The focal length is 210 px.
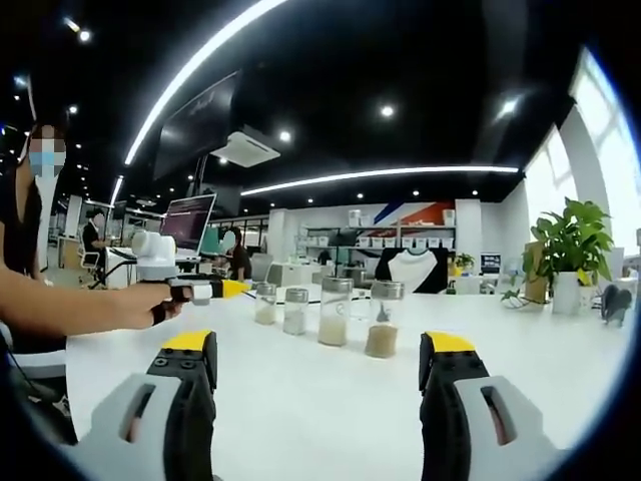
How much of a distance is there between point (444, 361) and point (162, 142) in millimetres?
1255

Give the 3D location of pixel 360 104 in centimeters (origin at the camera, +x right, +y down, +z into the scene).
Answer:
(56.5, -186.3, 242.9)

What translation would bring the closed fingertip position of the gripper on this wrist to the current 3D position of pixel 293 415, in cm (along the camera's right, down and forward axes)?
(-3.5, 11.1, 2.2)

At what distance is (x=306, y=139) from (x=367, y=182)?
2.237 m

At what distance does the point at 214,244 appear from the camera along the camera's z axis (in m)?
1.824

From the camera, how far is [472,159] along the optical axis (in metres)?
3.185

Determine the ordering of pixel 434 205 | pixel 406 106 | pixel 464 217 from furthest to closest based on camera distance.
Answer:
pixel 434 205, pixel 464 217, pixel 406 106

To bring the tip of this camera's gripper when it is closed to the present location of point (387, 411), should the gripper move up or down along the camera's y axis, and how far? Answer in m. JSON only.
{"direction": "down", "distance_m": 0.117}

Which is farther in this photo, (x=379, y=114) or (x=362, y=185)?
(x=362, y=185)

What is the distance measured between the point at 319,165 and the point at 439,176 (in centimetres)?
279.3

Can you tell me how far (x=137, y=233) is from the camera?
21.7cm

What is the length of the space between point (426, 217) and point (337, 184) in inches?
96.72

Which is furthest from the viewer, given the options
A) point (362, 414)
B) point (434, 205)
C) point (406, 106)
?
point (434, 205)

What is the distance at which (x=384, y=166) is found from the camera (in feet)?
13.818

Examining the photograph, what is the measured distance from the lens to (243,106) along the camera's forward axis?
248.2 cm

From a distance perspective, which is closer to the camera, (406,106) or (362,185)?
(406,106)

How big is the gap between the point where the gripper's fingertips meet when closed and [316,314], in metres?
0.460

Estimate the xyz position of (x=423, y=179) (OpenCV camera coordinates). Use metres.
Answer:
(2.511, -1.461, 4.504)

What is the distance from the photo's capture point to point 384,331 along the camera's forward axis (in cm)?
29.4

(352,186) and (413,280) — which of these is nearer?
(413,280)

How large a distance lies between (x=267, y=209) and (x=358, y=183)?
8.876 feet

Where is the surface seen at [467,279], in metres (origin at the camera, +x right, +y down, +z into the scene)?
(1.891, 0.492, 2.180)

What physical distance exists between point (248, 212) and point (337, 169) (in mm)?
3005

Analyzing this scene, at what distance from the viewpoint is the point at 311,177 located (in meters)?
4.604

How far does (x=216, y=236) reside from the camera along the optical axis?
1.840 metres

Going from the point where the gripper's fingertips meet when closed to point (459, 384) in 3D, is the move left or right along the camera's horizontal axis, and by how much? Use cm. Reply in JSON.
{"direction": "right", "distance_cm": 4.2}

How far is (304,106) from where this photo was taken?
256.2cm
